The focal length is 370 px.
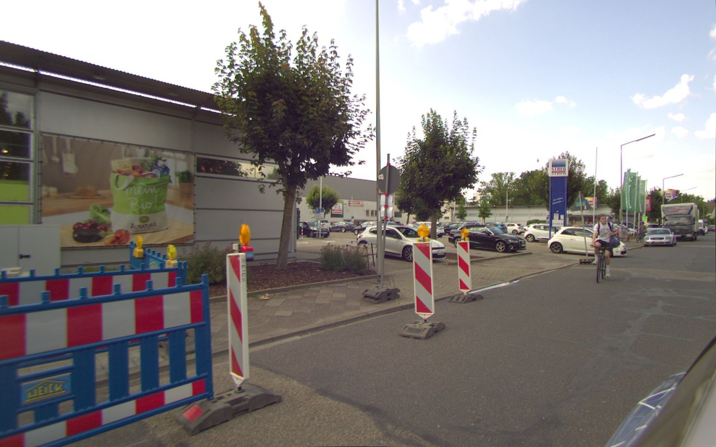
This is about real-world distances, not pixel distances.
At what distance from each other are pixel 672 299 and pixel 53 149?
14.3m

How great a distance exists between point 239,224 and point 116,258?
12.3 feet

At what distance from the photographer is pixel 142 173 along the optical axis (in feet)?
34.7

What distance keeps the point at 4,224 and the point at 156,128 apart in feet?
14.2

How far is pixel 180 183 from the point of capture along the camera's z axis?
37.2ft

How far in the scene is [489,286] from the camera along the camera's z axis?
10082 millimetres

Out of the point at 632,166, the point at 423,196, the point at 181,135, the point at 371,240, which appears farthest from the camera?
the point at 632,166

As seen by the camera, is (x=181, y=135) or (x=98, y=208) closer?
(x=98, y=208)

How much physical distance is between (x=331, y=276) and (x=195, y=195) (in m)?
5.33

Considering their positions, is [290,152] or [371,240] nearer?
[290,152]

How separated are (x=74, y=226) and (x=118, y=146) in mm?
2317

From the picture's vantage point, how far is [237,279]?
828 cm

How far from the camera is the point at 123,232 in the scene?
1030 centimetres

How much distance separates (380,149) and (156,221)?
686 cm

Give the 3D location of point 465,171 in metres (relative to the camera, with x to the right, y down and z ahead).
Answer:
(5.15, -2.09, 16.99)

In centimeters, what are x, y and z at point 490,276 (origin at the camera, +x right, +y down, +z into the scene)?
(422, 169, 1136)

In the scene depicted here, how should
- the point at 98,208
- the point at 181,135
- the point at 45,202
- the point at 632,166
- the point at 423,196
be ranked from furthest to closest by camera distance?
1. the point at 632,166
2. the point at 423,196
3. the point at 181,135
4. the point at 98,208
5. the point at 45,202

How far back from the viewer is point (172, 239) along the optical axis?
11.2 meters

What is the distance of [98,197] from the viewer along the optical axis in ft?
32.5

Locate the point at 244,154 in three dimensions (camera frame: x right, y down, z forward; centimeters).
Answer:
(-380, -220, 1294)

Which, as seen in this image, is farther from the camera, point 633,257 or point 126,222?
point 633,257

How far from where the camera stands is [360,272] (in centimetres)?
1061

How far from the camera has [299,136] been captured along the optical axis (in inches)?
350
